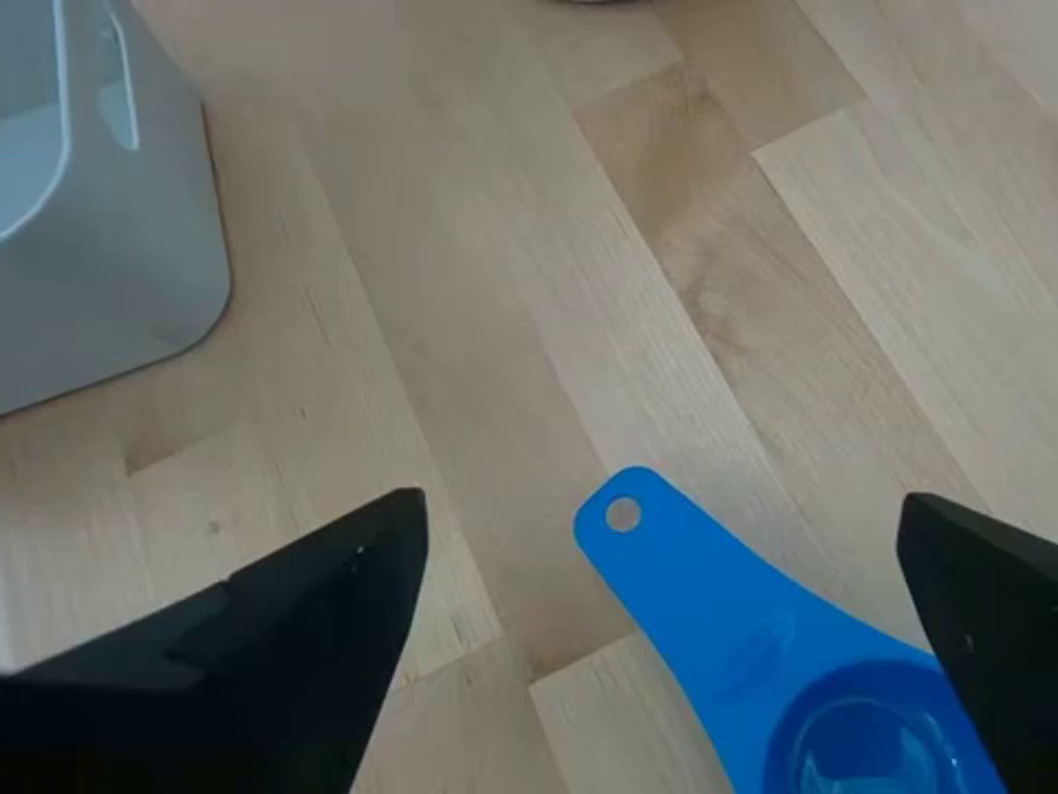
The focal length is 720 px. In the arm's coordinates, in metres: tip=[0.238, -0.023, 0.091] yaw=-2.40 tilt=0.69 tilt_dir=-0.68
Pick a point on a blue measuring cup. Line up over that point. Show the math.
Blue measuring cup: at (829, 709)
Spot straight below the gripper: (686, 561)
Gap right in the image ≈ 0.035 m
Gap up in the image ≈ -0.036 m
Image right, in the arm's axes = (cos(yaw), sin(yaw)) = (cos(-2.40), sin(-2.40)) = (-0.737, -0.675)
Image up, in the arm's axes = (-sin(yaw), cos(yaw)) = (0.675, -0.737)
Move = gap right × image right + gap up × image up = 0.035 × (-0.737, -0.675) + (-0.036) × (0.675, -0.737) = (-0.050, 0.003) m
New position = tip + move = (0.238, -0.023) + (-0.050, 0.003) = (0.188, -0.020) m
Distance to move = √((-0.050)² + 0.003²) = 0.050 m
Lined up before the move (within 0.02 m)? 0.050 ≥ 0.02, so no
